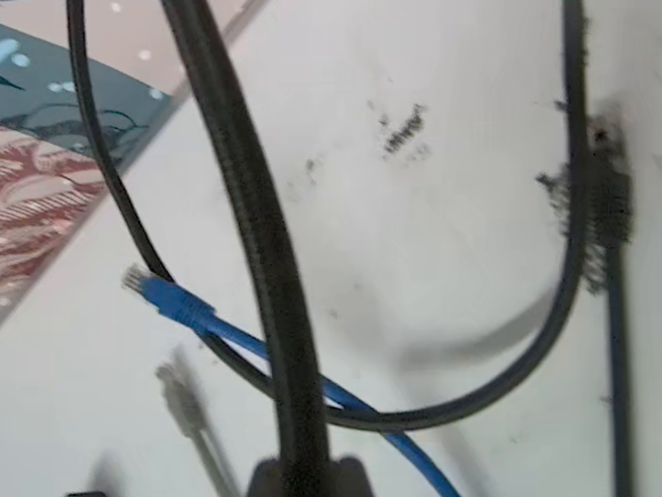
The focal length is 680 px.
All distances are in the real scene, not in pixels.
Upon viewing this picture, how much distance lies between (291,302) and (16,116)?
46.5cm

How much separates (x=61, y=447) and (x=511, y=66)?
0.394 meters

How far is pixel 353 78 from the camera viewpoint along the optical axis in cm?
33.9

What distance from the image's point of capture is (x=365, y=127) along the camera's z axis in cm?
32.9

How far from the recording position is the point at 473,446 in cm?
26.9

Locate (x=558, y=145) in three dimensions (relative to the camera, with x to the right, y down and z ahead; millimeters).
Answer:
(85, -37, 255)

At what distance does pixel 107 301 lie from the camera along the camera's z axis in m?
0.483

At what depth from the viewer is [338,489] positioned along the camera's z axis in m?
0.092

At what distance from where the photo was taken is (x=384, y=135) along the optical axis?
31.8 centimetres

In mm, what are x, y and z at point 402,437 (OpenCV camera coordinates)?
(27, 65, 283)

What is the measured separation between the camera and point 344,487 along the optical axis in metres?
0.093

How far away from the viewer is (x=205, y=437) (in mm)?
384

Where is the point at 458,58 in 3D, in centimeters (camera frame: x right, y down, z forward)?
(5.7, -7.9, 29.3)

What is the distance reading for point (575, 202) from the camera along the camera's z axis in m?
0.243
